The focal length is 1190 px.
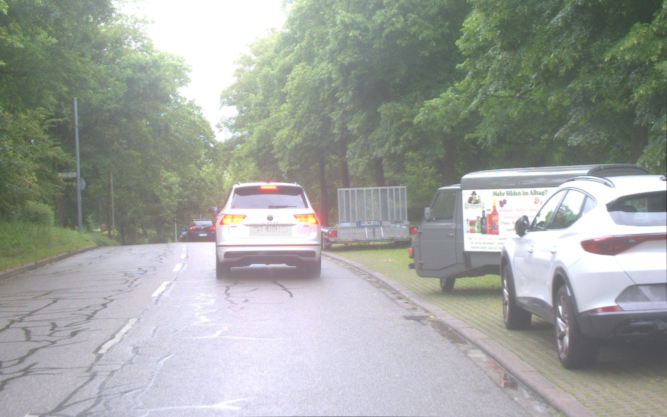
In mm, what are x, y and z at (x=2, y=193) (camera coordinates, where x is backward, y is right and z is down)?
(-38274, -10582, -335)

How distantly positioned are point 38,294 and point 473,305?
24.9 feet

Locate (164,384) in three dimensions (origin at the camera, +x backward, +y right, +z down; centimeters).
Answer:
(-917, -128, 138)

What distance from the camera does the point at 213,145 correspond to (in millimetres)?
73404

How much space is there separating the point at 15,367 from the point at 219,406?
2860mm

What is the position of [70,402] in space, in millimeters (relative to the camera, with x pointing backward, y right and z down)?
(-8540, -1874, 1416)

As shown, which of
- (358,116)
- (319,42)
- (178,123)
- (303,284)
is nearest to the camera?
(303,284)

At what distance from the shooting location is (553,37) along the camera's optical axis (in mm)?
19106

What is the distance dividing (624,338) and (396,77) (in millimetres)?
33383

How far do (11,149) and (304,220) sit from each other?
2263 centimetres

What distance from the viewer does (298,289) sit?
1787 centimetres

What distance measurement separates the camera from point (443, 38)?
134 ft

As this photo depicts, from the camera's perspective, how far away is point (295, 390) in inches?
348

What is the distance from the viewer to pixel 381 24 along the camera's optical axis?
4089 cm

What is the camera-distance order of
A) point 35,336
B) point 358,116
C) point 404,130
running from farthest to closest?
point 358,116 > point 404,130 > point 35,336

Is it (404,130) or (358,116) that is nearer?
(404,130)

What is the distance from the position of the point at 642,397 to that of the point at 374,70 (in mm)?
33695

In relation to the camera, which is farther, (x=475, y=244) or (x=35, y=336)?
(x=475, y=244)

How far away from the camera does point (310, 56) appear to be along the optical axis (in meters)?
52.5

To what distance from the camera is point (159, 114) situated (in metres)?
65.6

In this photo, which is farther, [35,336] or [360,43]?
[360,43]

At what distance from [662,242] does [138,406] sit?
3.98 metres

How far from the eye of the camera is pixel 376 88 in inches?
1705
